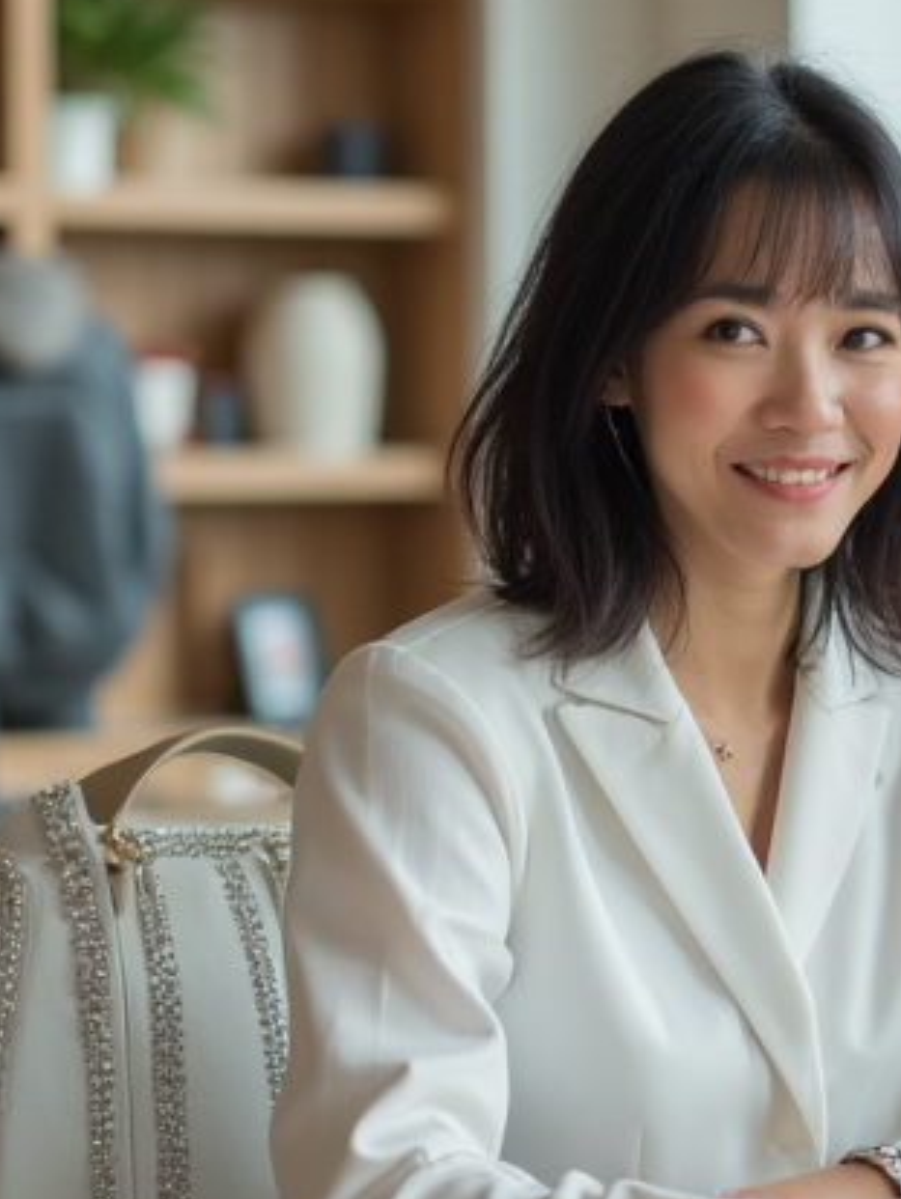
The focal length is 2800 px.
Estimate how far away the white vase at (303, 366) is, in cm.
496.1
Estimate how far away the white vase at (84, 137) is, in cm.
471.5
